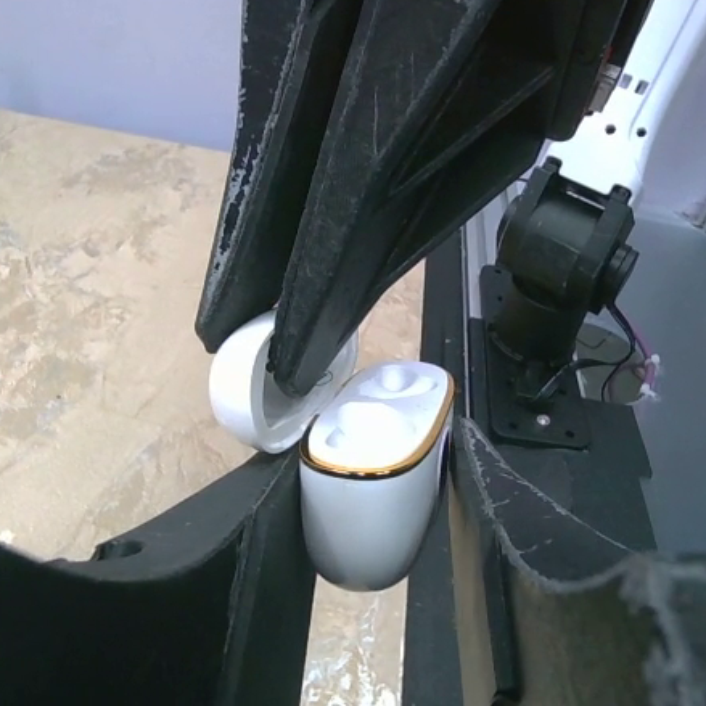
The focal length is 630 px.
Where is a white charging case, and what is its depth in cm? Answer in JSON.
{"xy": [370, 508], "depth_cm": 10.3}
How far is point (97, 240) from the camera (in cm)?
50.7
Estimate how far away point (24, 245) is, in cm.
48.7
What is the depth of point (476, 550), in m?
0.079
